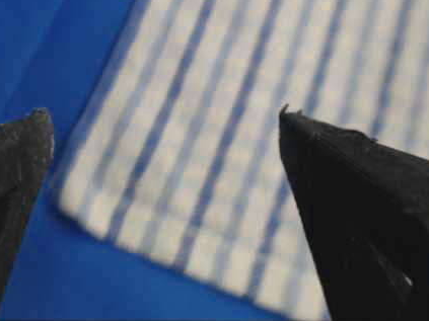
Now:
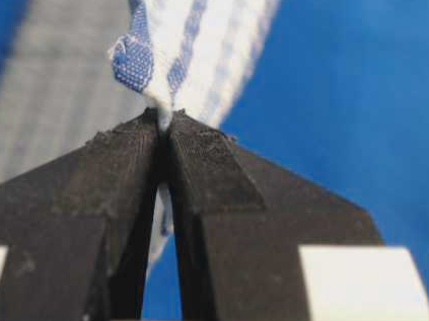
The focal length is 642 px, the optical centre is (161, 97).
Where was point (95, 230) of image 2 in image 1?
on the gripper
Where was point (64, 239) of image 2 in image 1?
on the gripper
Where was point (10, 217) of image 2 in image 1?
on the gripper
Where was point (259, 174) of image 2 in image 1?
on the gripper
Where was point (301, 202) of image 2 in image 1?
on the gripper
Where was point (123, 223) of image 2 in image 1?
on the gripper
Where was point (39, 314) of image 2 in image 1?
on the gripper
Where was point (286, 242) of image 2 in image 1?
on the gripper
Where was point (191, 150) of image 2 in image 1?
on the gripper
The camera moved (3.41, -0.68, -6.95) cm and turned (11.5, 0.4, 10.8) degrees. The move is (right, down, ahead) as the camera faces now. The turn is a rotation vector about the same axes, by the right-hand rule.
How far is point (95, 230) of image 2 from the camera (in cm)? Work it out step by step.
Match in image 1: it moves with the camera, so can't triangulate
Depth by eye ≈ 8.4 cm
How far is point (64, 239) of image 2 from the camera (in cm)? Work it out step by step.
Match in image 1: it moves with the camera, so can't triangulate
Depth by eye ≈ 8.1 cm
